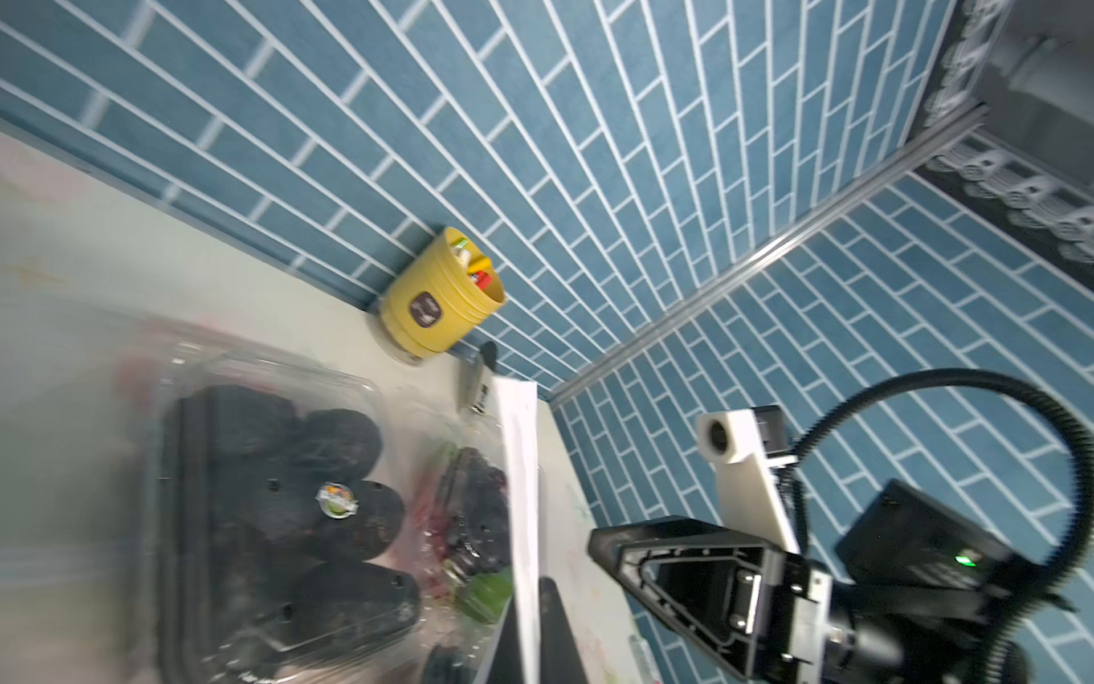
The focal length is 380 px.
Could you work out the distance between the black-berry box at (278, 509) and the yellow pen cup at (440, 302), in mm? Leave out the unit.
310

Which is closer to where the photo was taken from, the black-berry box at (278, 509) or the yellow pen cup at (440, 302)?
black-berry box

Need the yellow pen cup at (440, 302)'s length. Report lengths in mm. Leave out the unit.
174

